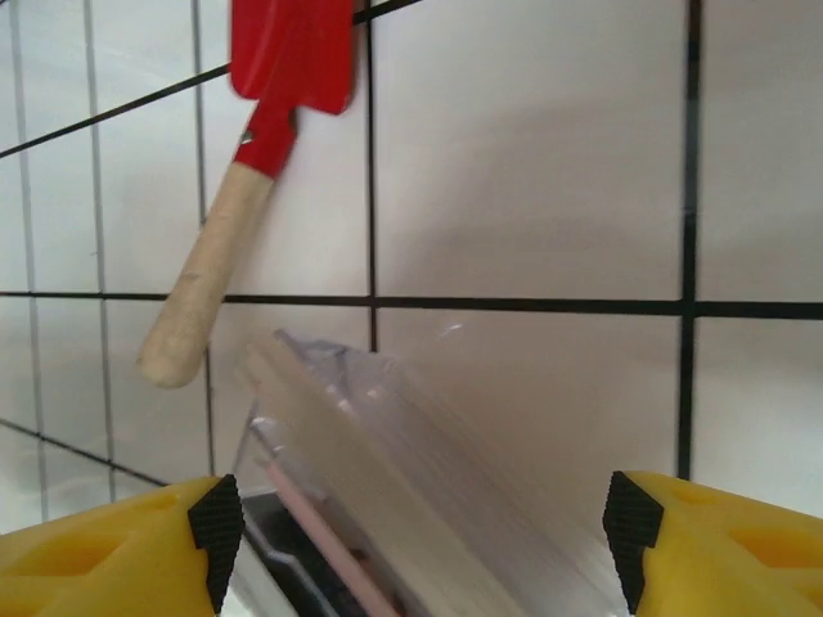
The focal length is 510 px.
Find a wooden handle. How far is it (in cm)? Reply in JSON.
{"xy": [175, 343], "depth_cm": 18.6}
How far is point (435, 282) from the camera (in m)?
0.167
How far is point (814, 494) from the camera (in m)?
0.115
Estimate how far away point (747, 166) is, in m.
0.118
